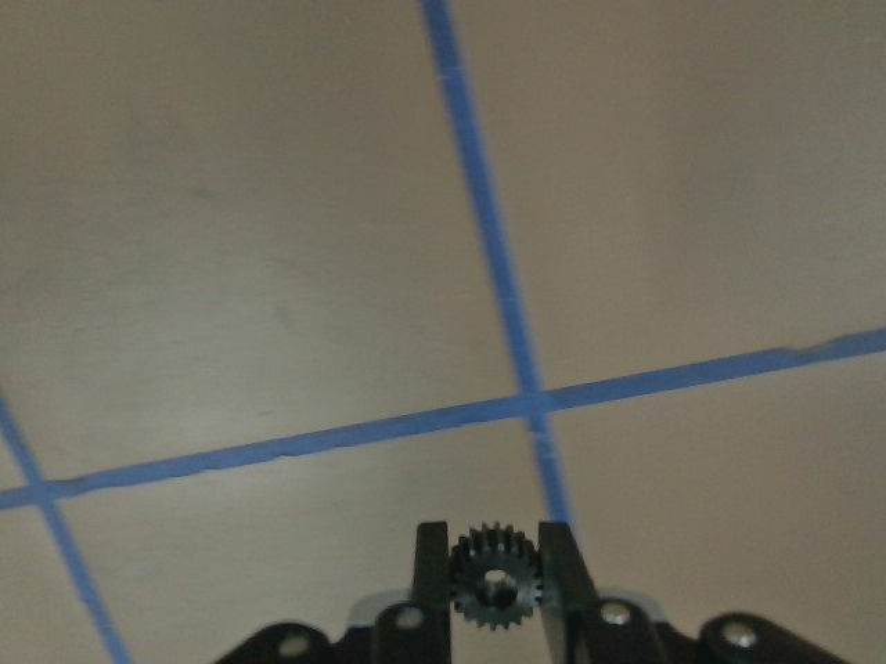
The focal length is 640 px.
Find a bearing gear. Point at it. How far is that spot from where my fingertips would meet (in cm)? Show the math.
Where the fingertips would meet: at (493, 563), depth ≈ 16.0 cm
Bearing gear: at (493, 570), depth ≈ 13.8 cm
Ahead = object depth − fingertip depth = 13.8 − 16.0 = -2.2 cm
Right of the fingertips ≈ -0.2 cm
Down from the fingertips ≈ -0.6 cm
Straight-line distance = √(ahead² + right² + down²) = √((-2.2)² + (-0.2)² + (-0.6)²) = 2.3 cm
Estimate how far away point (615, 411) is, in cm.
27.7
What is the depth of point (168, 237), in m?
0.266
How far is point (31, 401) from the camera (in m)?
0.293
